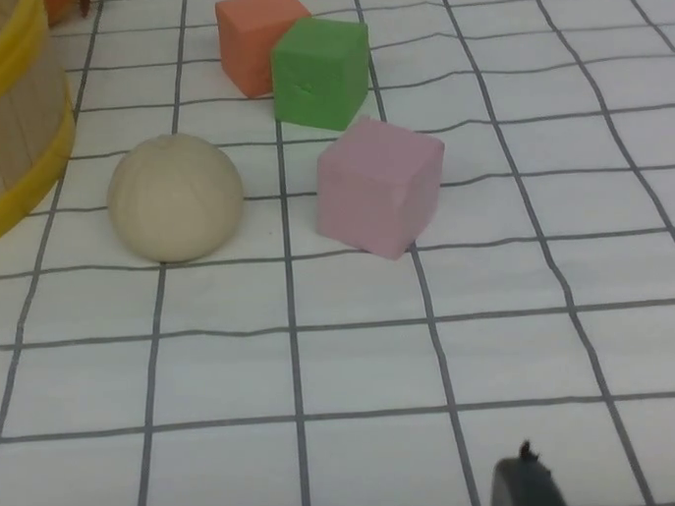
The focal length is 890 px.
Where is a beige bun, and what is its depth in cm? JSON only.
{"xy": [175, 197], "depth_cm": 32.1}
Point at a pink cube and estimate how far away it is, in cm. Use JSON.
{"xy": [379, 188], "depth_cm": 30.5}
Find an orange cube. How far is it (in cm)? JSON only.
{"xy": [256, 38], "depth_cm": 39.5}
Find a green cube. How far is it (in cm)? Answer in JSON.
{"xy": [321, 72], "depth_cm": 37.3}
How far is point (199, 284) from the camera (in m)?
0.320
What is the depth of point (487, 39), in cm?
44.3
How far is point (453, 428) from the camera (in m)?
0.267
